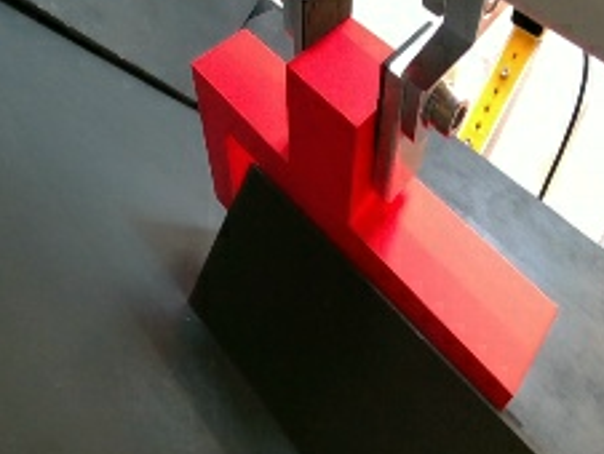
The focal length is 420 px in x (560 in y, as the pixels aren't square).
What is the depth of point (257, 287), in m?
0.15
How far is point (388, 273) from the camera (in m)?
0.13
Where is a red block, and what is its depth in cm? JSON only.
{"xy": [308, 121], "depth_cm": 13.2}
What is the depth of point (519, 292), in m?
0.14
